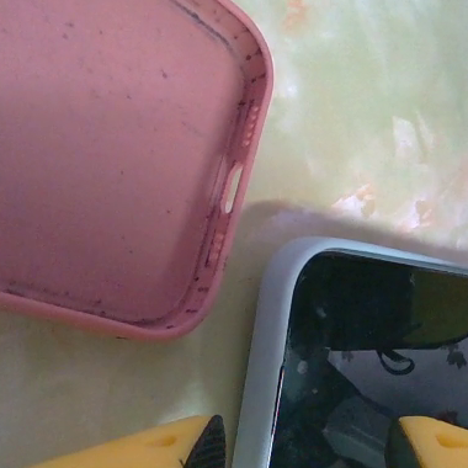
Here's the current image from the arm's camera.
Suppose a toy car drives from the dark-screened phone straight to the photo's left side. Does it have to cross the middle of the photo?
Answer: Yes
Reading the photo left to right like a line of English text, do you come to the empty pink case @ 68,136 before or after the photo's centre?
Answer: Before
